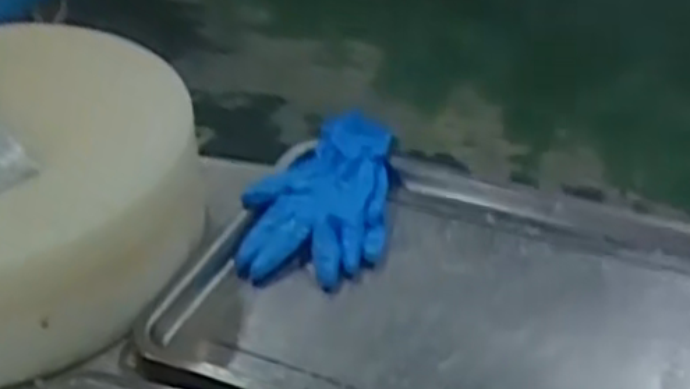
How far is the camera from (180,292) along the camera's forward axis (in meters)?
0.86

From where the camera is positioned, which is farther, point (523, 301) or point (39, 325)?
point (523, 301)

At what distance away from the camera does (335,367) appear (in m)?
0.80

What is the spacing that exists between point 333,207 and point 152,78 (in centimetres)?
21.5

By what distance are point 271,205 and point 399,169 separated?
0.17 metres

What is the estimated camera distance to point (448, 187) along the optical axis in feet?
3.34

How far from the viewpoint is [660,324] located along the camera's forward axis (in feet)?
2.69

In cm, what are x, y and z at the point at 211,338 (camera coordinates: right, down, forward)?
(-11.4, 12.2, 82.5)

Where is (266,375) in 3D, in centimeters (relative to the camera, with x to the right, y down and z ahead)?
(-6.4, 14.8, 78.9)

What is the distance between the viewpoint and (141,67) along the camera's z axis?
0.94m

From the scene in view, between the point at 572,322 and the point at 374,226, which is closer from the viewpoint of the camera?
the point at 572,322

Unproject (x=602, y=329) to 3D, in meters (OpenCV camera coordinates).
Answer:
(0.220, 0.115, 0.822)

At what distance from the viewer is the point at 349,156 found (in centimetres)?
101.2

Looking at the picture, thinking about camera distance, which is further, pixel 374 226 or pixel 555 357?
pixel 374 226

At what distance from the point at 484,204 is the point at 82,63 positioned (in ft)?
1.40

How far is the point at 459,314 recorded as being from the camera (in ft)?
2.83

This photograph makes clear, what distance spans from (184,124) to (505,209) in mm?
328

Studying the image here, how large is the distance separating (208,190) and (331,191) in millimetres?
129

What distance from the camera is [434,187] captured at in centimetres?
102.7

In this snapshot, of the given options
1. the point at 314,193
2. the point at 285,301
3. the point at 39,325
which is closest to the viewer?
the point at 39,325

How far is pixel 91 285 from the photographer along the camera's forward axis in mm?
783

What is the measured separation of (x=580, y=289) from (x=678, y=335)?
0.357 feet

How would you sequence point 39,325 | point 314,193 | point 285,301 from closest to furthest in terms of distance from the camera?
1. point 39,325
2. point 285,301
3. point 314,193
